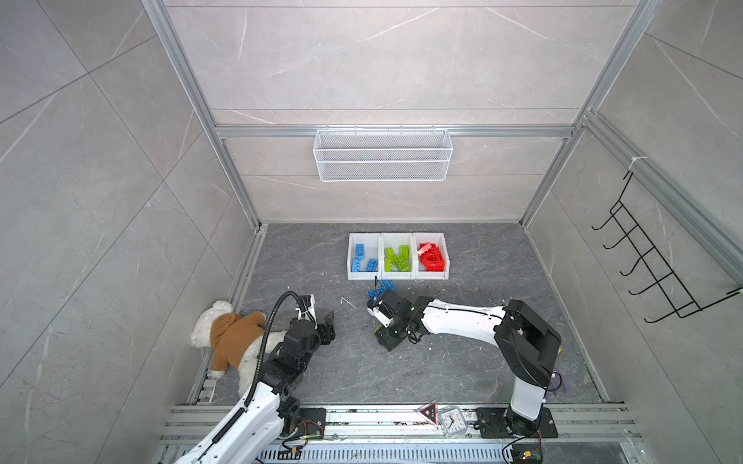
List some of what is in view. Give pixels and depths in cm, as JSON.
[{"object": "white wire mesh basket", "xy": [413, 158], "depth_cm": 90.0}]
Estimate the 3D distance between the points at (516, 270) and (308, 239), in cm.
83.6
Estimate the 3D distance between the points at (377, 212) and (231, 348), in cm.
74.8
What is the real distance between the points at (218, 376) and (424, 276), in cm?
71.4
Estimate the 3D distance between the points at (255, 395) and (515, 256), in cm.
100.1
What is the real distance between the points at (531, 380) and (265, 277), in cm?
89.5
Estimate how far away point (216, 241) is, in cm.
97.8
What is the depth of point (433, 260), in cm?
104.9
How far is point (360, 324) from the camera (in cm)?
93.4
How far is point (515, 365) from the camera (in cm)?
49.5
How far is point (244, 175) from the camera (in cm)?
108.7
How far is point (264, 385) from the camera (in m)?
0.569
